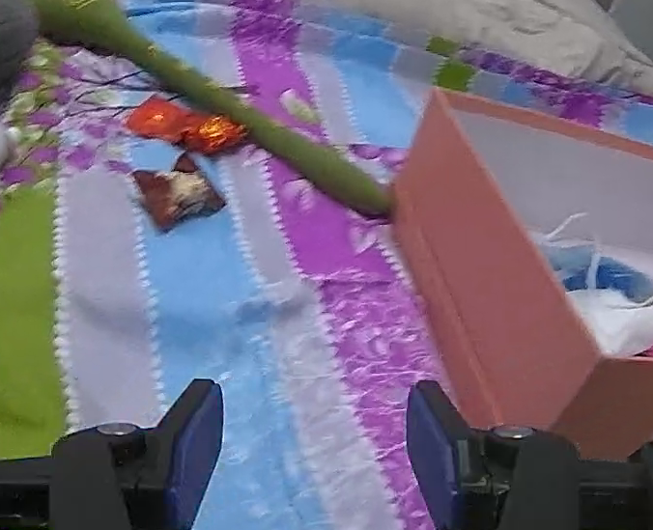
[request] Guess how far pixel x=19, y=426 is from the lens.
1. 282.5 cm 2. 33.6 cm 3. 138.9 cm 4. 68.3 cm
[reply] 2.
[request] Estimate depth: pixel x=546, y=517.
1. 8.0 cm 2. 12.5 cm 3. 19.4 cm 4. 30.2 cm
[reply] 1.
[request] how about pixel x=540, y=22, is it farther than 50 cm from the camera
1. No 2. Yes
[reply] 2.
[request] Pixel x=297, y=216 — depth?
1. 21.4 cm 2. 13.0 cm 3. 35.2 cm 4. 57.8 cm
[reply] 4.
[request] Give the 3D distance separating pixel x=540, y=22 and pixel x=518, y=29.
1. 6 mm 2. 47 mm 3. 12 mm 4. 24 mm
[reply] 2.
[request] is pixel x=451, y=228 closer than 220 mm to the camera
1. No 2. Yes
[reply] 1.
